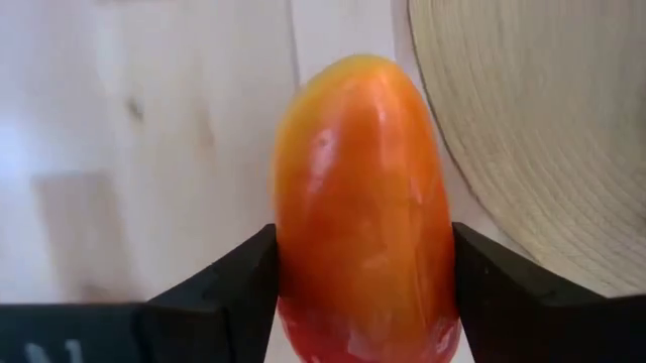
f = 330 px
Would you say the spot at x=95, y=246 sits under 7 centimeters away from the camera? No
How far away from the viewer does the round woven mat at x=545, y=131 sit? 14.3 centimeters
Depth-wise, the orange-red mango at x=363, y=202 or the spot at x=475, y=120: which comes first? The orange-red mango at x=363, y=202
